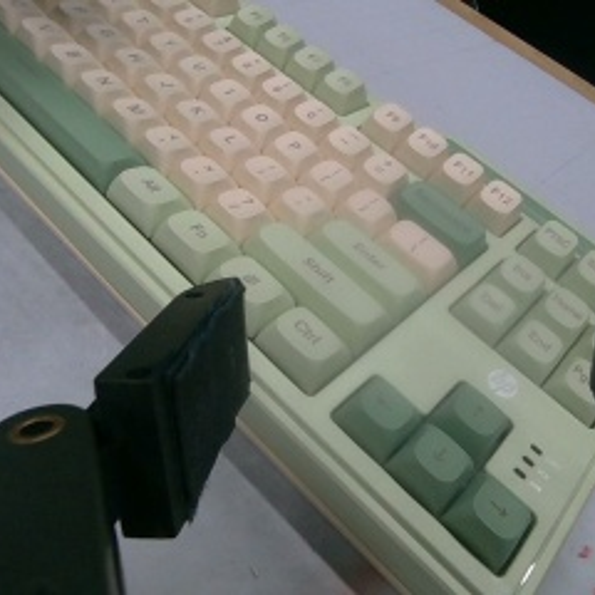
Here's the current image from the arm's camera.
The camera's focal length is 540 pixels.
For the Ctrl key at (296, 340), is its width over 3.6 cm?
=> Nope.
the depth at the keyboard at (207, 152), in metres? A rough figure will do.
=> About 0.19 m.
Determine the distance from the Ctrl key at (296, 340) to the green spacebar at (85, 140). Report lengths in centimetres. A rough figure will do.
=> About 10 cm.
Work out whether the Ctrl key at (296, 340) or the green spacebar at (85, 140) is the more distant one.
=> The green spacebar.
